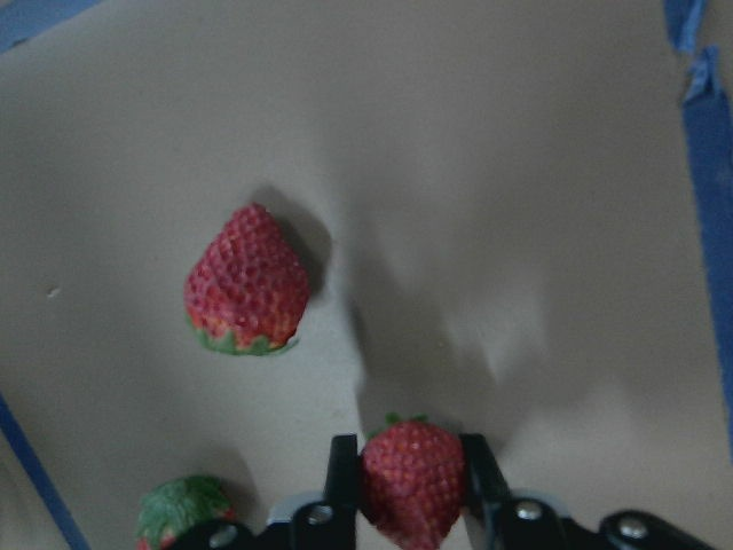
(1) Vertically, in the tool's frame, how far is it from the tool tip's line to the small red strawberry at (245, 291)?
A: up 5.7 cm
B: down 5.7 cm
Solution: A
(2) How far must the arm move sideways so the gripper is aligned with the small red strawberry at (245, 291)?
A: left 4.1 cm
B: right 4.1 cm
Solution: A
